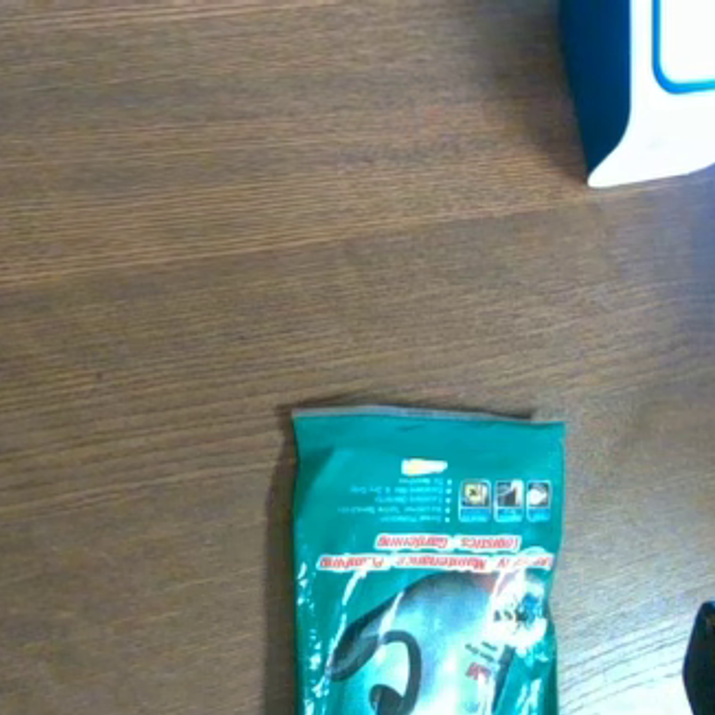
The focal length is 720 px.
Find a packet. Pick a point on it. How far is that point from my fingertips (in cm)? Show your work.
Where the fingertips would meet: pixel (333, 647), depth ≈ 9.5 cm
Packet: pixel (428, 485), depth ≈ 34.0 cm
Ahead = object depth - fingertip depth = 34.0 - 9.5 = 24.5 cm
Right of the fingertips ≈ 4.3 cm
Down from the fingertips ≈ 0.9 cm
Total distance = √(ahead² + right² + down²) = √(24.5² + 4.3² + 0.9²) = 24.9 cm
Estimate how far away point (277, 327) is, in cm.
34.7
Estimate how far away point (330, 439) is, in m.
0.340
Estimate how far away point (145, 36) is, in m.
0.342
